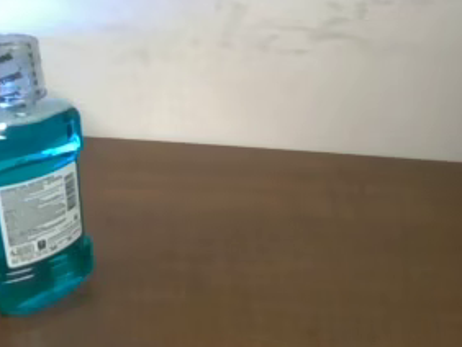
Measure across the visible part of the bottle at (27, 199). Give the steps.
Actual span ≈ 17.5 cm
Opposite edges: (6, 34), (41, 309)
Span in the image = √((41 − 6)² + (309 − 34)²) = 277 px
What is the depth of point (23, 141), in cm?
30.5
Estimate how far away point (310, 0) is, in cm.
56.1
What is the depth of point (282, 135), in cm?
63.5
